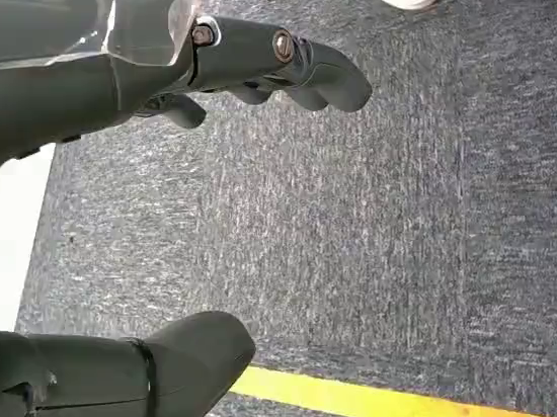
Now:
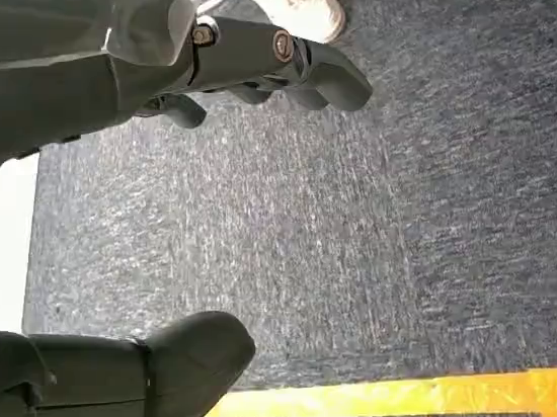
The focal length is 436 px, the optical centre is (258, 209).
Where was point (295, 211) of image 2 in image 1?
[344, 191]
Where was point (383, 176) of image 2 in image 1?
[454, 175]
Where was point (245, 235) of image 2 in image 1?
[284, 205]
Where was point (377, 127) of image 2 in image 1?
[458, 118]
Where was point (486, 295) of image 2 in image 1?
[548, 331]
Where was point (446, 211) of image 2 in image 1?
[520, 229]
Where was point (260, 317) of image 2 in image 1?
[286, 296]
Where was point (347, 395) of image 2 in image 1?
[366, 397]
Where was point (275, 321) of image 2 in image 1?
[302, 304]
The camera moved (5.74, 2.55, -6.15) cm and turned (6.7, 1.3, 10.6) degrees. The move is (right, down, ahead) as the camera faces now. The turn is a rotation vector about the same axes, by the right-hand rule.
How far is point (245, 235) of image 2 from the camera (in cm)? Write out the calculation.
In image 1: (284, 205)
Lens distortion: small
Without the rotation = (284, 205) rotated by (-6.7, -1.3, -10.6) degrees = (278, 252)
Disparity in x = 278 - 245 = 33 px
Pixels from centre = 278 - 258 = 20 px
Depth = (focal length * move right - pixels from centre * move ahead) / disparity = (436 * 5.74 - 20 * (-6.15)) / 33 = (2502.64 - (-123)) / 33 = 2625.64 / 33 = 79.6 cm
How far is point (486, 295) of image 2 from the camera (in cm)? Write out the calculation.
In image 1: (548, 331)
Lens distortion: small
Without the rotation = (548, 331) rotated by (-6.7, -1.3, -10.6) degrees = (566, 329)
Disparity in x = 566 - 486 = 80 px
Pixels from centre = 566 - 258 = 308 px
Depth = (focal length * move right - pixels from centre * move ahead) / disparity = (436 * 5.74 - 308 * (-6.15)) / 80 = (2502.64 - (-1894.2)) / 80 = 4396.84 / 80 = 55.0 cm
